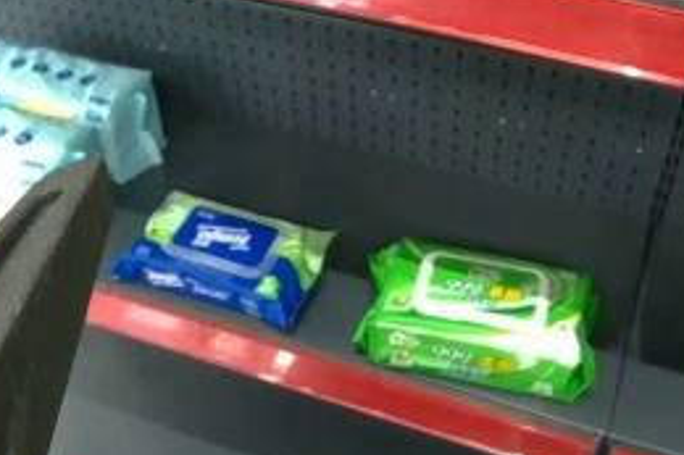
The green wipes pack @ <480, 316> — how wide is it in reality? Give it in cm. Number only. 10.9
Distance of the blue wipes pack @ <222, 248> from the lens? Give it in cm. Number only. 76.6
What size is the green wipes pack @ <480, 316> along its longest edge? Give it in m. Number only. 0.174
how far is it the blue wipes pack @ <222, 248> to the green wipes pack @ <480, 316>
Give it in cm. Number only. 23.9
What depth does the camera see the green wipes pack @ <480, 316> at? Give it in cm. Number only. 69.4
